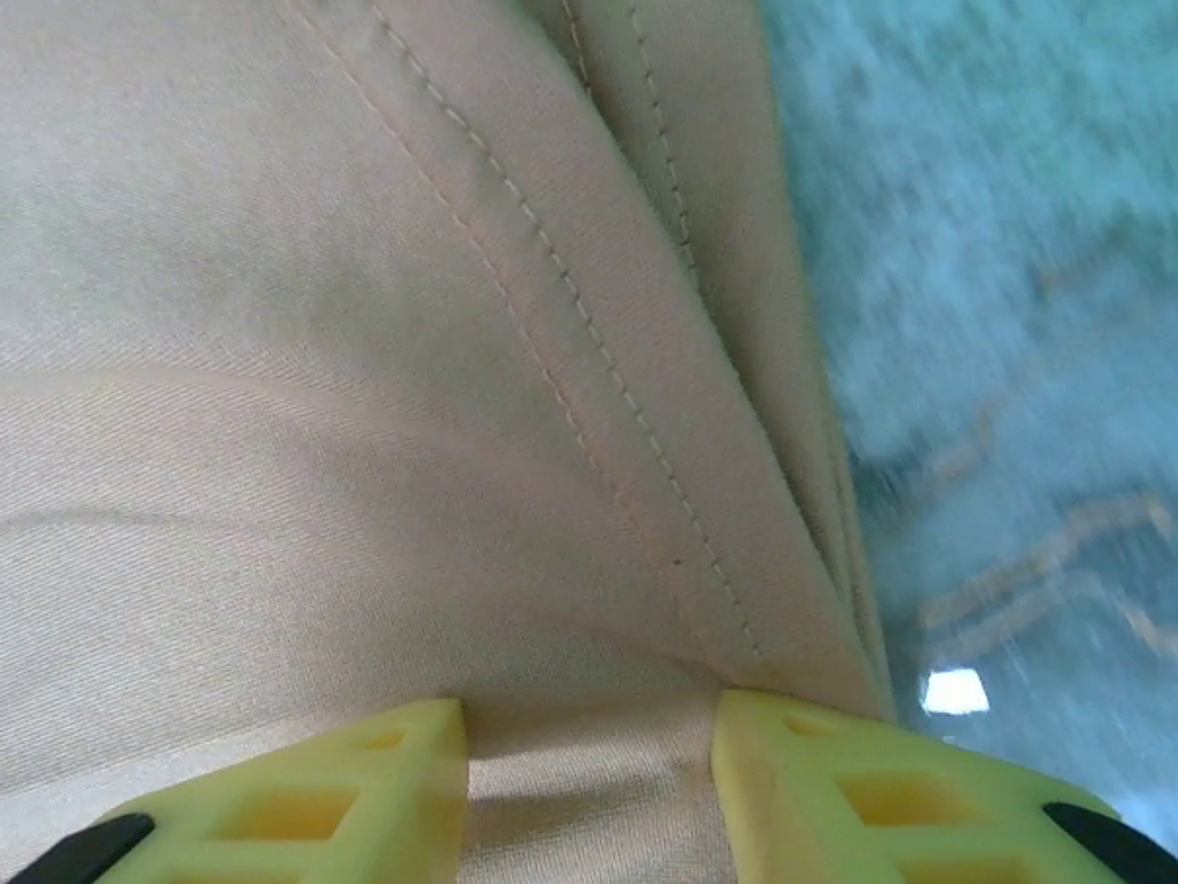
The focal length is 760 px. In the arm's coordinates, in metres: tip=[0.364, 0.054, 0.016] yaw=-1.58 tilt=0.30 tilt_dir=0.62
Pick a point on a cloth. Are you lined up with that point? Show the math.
Cloth: at (392, 367)
Where the gripper would land: (595, 728)
Offset right in the image ~ -0.021 m
Offset up in the image ~ 0.045 m
Image right, in the arm's axes = (cos(yaw), sin(yaw)) = (cos(-1.58), sin(-1.58)) = (-0.009, -1.000)
Image up, in the arm's axes = (-sin(yaw), cos(yaw)) = (1.000, -0.009)
Move = offset right * image right + offset up * image up = -0.021 * (-0.009, -1.000) + 0.045 * (1.000, -0.009) = (0.045, 0.021) m
New position = tip + move = (0.364, 0.054) + (0.045, 0.021) = (0.409, 0.075) m
Length of the move = sqrt(0.045**2 + 0.021**2) = 0.050 m
Lined up (within 0.02 m)? 0.050 >= 0.02, so no
